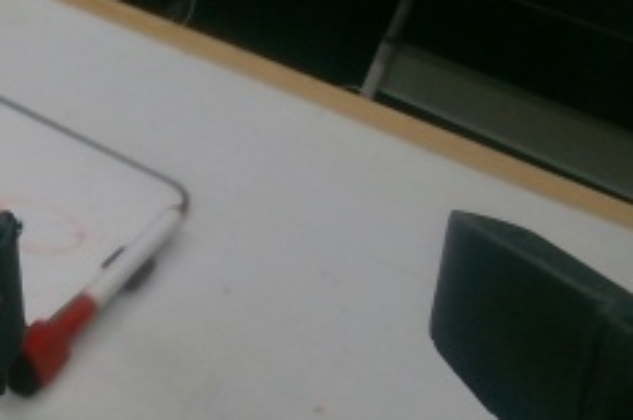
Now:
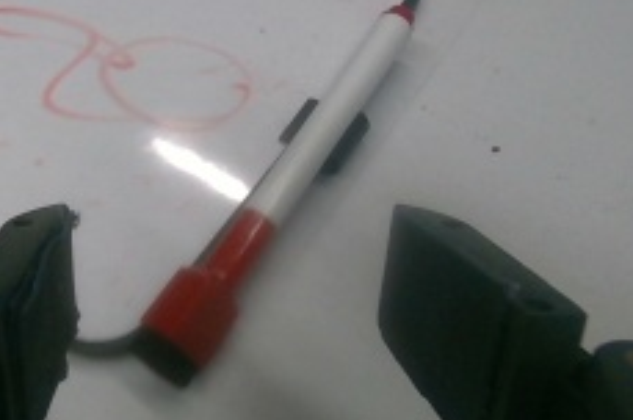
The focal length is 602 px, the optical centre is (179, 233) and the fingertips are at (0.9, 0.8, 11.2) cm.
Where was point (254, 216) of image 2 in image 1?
[88, 299]
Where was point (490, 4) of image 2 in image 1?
[224, 218]
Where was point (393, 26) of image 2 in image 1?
[172, 215]
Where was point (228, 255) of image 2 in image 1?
[69, 317]
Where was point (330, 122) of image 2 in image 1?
[134, 257]
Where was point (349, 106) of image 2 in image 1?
[145, 251]
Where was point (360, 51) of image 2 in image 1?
[153, 225]
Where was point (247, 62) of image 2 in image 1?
[83, 222]
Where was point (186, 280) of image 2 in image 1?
[41, 327]
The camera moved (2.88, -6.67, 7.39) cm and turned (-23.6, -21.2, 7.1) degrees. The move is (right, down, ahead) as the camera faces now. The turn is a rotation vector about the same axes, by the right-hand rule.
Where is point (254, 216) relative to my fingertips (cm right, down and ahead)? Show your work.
Match in image 1: (88, 299)
Lens distortion: small
Without the rotation = (88, 299) rotated by (23.6, 21.2, -7.1) degrees = (310, 39)
Shift in y = 39 - 216 = -177 px
Pixels from centre = 39 - 233 = -194 px
Depth = (focal length · move down - pixels from centre · move ahead) / shift = (602 · (-6.67) - (-194) · 7.39) / (-177) = (-4015.34 - (-1433.66)) / (-177) = -2581.68 / (-177) = 14.6 cm
Right of the camera = (x - centre x) · depth / focal length = (254 - 179) · 14.6 / 602 = 1.8 cm
Down from the camera = (y - centre y) · depth / focal length = (216 - 233) · 14.6 / 602 = -0.4 cm
Offset = (right, down, depth) - fingertips = (1.8, -0.4, 14.6) - (0.9, 0.8, 11.2) = (0.9, -1.2, 3.4) cm
Would closing now pinch that exact spot? no
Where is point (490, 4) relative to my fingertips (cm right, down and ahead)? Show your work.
Match in image 1: (224, 218)
Lens distortion: small
Without the rotation = (224, 218) rotated by (23.6, 21.2, -7.1) degrees = (468, -91)
Shift in y = -91 - 4 = -95 px
Pixels from centre = -91 - 233 = -324 px
Depth = (focal length · move down - pixels from centre · move ahead) / shift = (602 · (-6.67) - (-324) · 7.39) / (-95) = (-4015.34 - (-2394.36)) / (-95) = -1620.98 / (-95) = 17.1 cm
Right of the camera = (x - centre x) · depth / focal length = (490 - 179) · 17.1 / 602 = 8.8 cm
Down from the camera = (y - centre y) · depth / focal length = (4 - 233) · 17.1 / 602 = -6.5 cm
Offset = (right, down, depth) - fingertips = (8.8, -6.5, 17.1) - (0.9, 0.8, 11.2) = (7.9, -7.3, 5.9) cm
Would closing now pinch that exact spot? no
